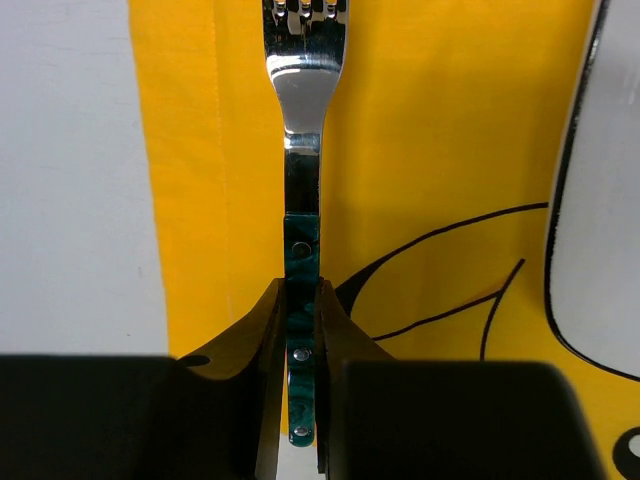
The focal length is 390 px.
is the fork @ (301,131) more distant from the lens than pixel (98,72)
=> no
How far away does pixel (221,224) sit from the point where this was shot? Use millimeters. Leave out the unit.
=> 184
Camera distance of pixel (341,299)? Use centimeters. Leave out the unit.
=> 16.9
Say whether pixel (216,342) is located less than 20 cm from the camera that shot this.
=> yes
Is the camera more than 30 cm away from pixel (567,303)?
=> no
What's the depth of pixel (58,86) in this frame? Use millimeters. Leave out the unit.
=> 199
